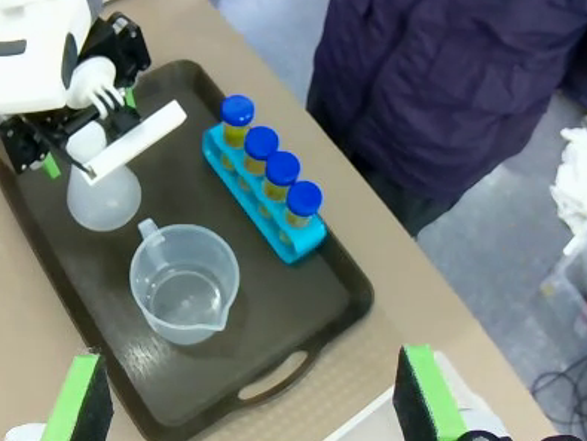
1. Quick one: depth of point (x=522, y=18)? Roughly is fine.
About 48 cm.
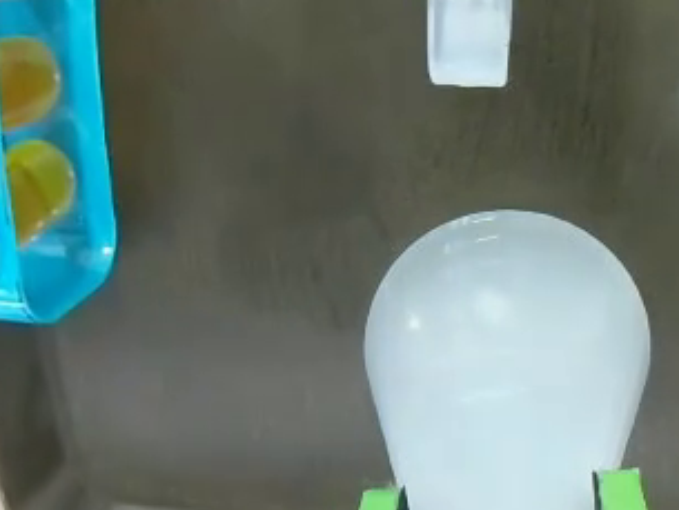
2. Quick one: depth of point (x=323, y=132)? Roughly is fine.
About 24 cm.
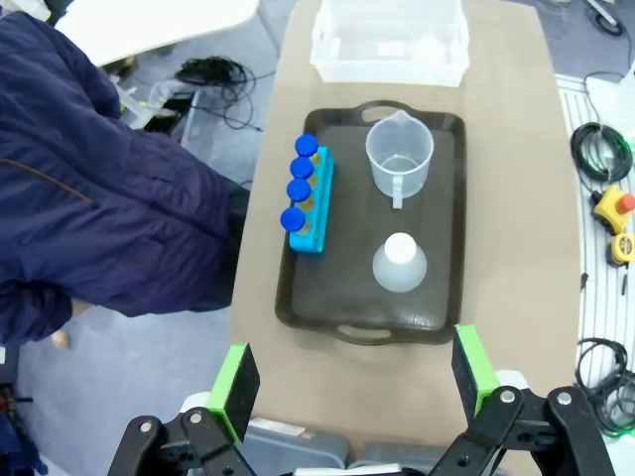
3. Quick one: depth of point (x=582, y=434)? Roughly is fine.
About 7 cm.
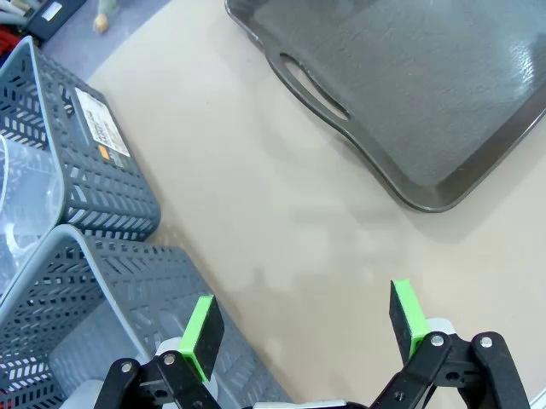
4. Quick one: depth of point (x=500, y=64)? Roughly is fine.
About 21 cm.
